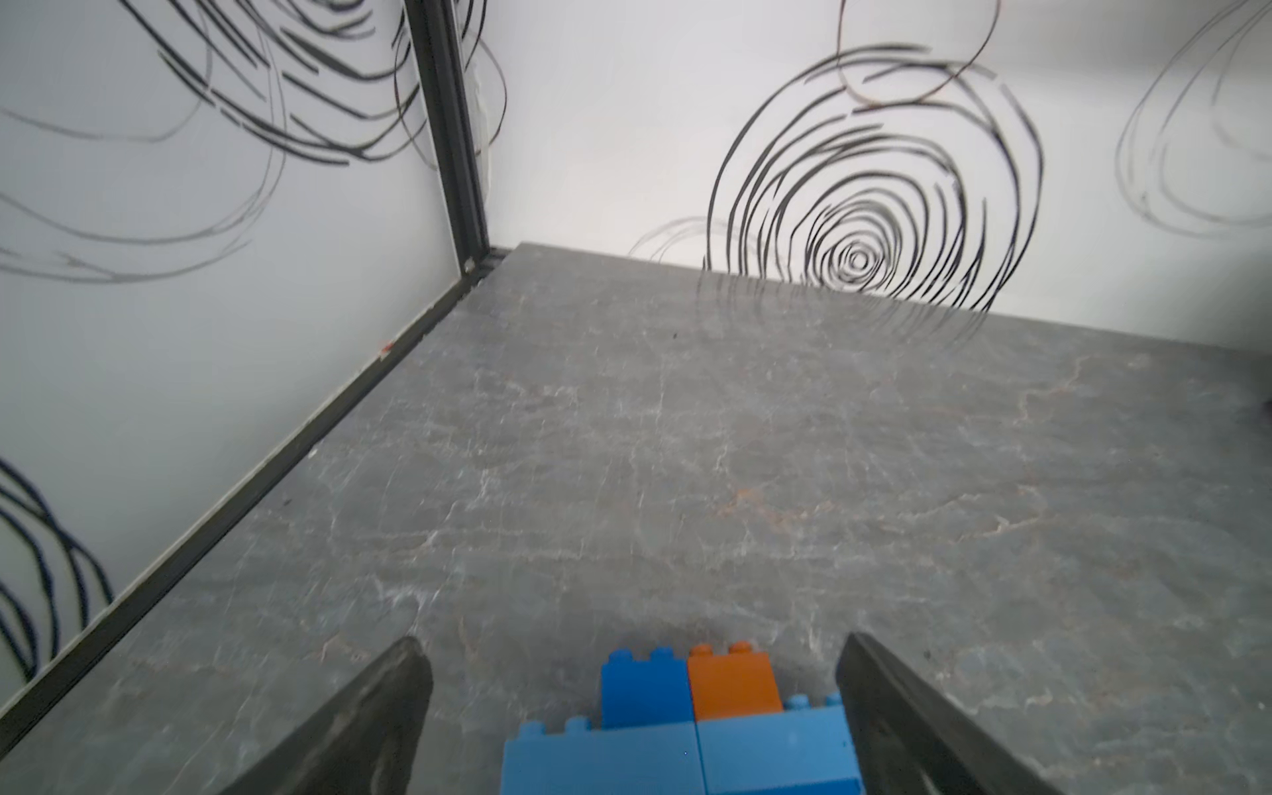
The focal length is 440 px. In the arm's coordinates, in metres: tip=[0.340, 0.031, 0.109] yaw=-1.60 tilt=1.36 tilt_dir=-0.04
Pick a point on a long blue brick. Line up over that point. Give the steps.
Long blue brick: pixel (788, 752)
Going straight down, the gripper lands at: (616, 765)
Offset right in the picture ≈ 0.056 m
Offset up in the picture ≈ 0.004 m
Picture right, in the arm's axes = (cos(yaw), sin(yaw)) = (cos(-1.60), sin(-1.60)) = (-0.029, -1.000)
Picture up, in the arm's axes = (-sin(yaw), cos(yaw)) = (1.000, -0.029)
Move = offset right · picture right + offset up · picture up = 0.056 · (-0.029, -1.000) + 0.004 · (1.000, -0.029) = (0.002, -0.056) m
New position = tip + move = (0.340, 0.031) + (0.002, -0.056) = (0.342, -0.025) m
Length of the move = √(0.002² + (-0.056)²) = 0.056 m
Lined up before moving (within 0.02 m)? 0.056 ≥ 0.02, so no
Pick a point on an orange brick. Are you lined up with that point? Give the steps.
Orange brick: pixel (731, 680)
Going straight down, the gripper lands at: (616, 765)
Offset right in the picture ≈ 0.040 m
Offset up in the picture ≈ 0.024 m
Picture right, in the arm's axes = (cos(yaw), sin(yaw)) = (cos(-1.60), sin(-1.60)) = (-0.029, -1.000)
Picture up, in the arm's axes = (-sin(yaw), cos(yaw)) = (1.000, -0.029)
Move = offset right · picture right + offset up · picture up = 0.040 · (-0.029, -1.000) + 0.024 · (1.000, -0.029) = (0.023, -0.041) m
New position = tip + move = (0.340, 0.031) + (0.023, -0.041) = (0.363, -0.010) m
Length of the move = √(0.023² + (-0.041)²) = 0.047 m
Lined up (within 0.02 m)? 0.047 ≥ 0.02, so no
